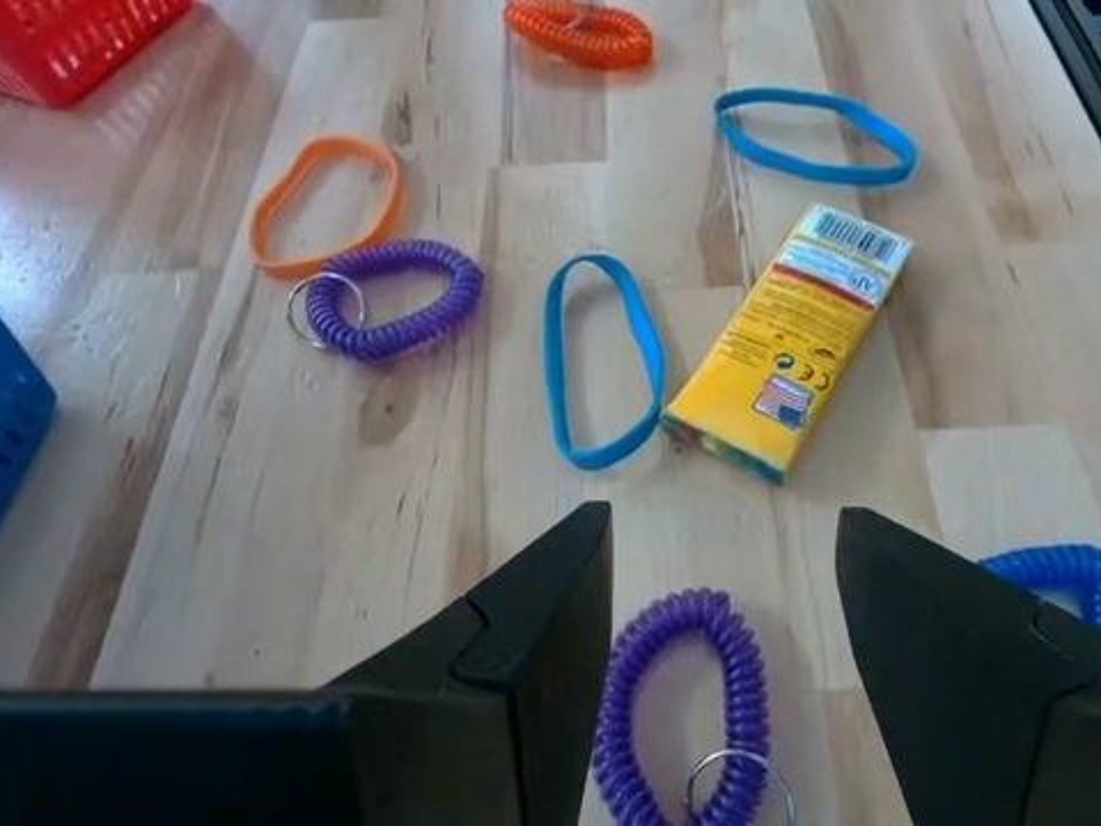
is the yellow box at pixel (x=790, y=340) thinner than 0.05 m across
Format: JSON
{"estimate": true}
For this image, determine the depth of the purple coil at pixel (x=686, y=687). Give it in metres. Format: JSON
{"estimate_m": 0.179}
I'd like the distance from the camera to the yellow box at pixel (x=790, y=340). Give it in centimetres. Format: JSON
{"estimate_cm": 21.3}
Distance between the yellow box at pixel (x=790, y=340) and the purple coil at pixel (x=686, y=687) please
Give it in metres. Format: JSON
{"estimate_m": 0.099}
